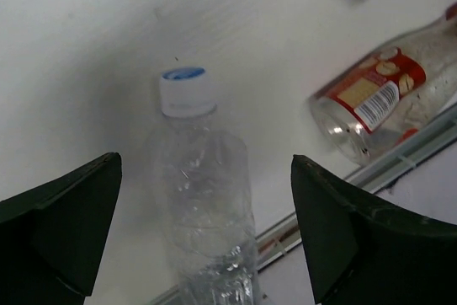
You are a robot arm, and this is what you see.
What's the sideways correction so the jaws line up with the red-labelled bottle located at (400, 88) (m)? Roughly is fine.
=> right: 0.12
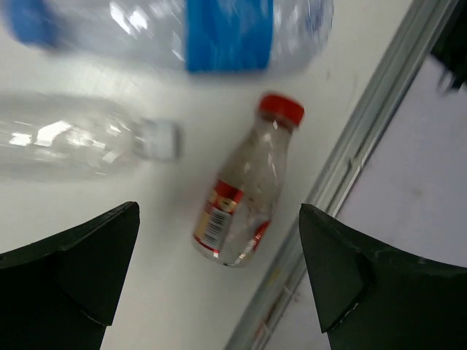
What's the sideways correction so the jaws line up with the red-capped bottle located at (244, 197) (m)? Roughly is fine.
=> right: 0.02
